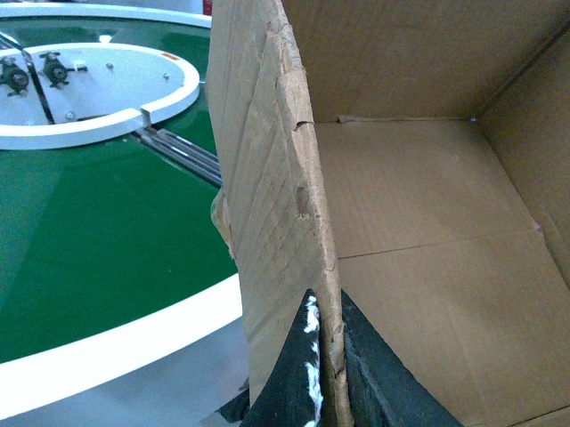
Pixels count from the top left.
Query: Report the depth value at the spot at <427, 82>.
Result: 34 centimeters.
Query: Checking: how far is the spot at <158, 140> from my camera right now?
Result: 75 centimeters.
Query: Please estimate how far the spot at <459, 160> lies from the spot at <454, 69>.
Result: 9 centimeters.
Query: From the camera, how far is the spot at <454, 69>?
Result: 33 centimeters.
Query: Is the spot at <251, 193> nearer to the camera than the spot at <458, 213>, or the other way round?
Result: The spot at <251, 193>.
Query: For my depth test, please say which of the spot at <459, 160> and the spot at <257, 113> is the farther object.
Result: The spot at <459, 160>.
